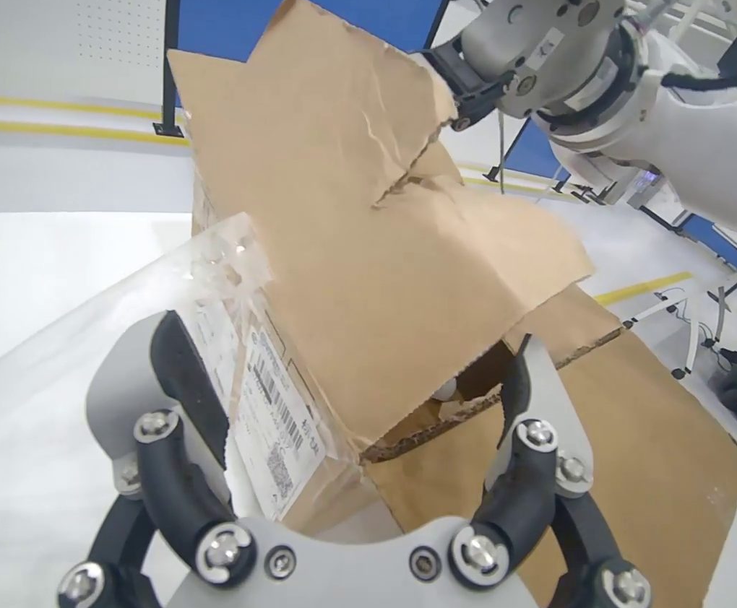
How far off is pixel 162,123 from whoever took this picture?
approx. 1.77m
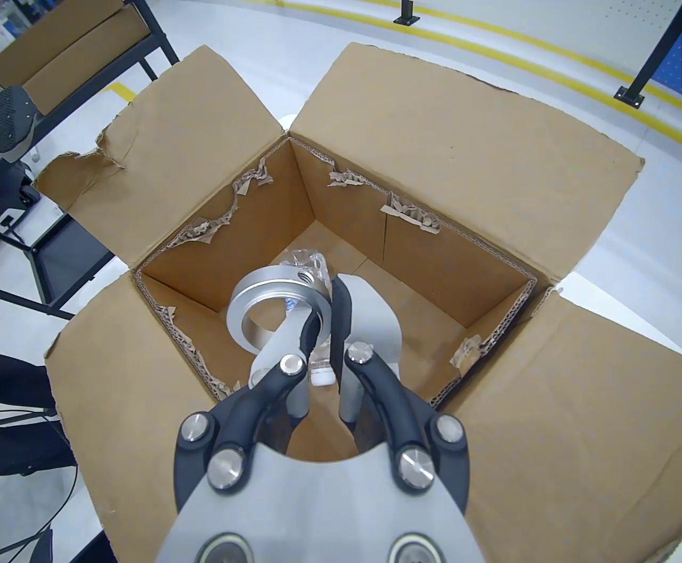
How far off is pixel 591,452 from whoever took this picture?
approx. 0.13m
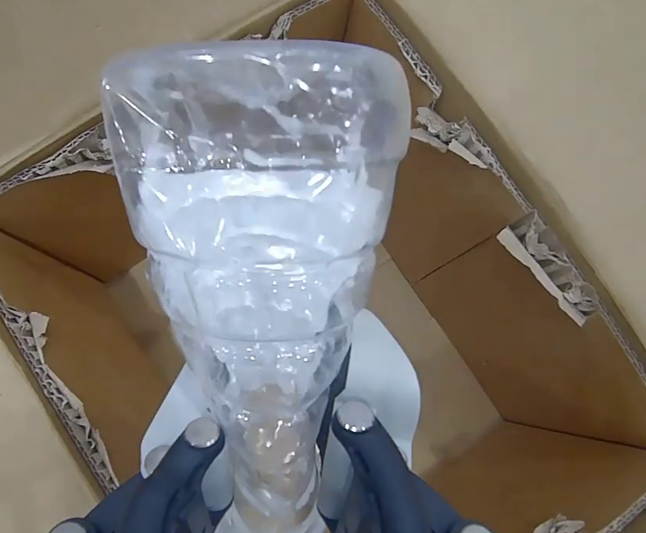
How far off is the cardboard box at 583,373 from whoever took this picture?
approx. 0.20m
